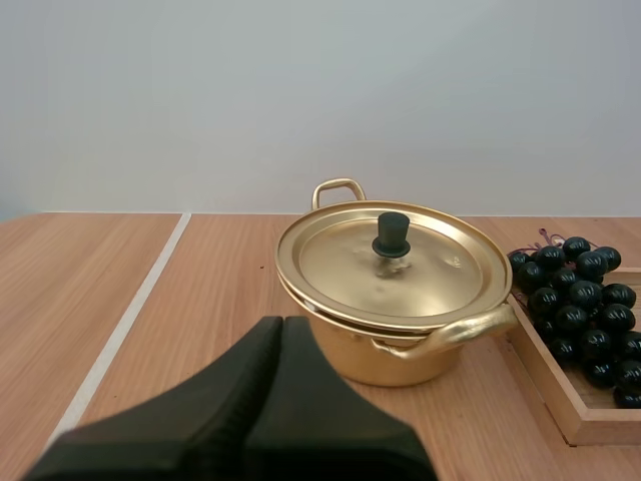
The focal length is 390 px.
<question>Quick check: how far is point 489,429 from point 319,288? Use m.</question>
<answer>0.141</answer>
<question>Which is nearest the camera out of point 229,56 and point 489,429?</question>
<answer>point 489,429</answer>
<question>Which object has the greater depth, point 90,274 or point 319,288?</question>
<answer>point 90,274</answer>
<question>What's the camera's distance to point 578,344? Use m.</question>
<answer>0.267</answer>
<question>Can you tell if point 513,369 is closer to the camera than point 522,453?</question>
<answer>no</answer>
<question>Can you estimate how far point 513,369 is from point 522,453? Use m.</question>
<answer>0.068</answer>
